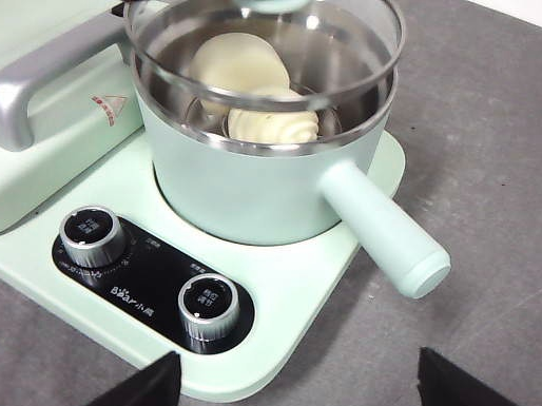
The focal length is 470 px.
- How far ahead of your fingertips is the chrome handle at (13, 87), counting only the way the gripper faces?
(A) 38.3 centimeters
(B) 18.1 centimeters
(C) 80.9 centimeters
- B
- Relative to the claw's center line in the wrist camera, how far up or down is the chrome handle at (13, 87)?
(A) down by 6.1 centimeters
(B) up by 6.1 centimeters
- B
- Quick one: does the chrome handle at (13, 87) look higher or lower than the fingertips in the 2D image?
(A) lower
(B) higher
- B
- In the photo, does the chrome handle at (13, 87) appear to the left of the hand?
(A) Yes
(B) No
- A
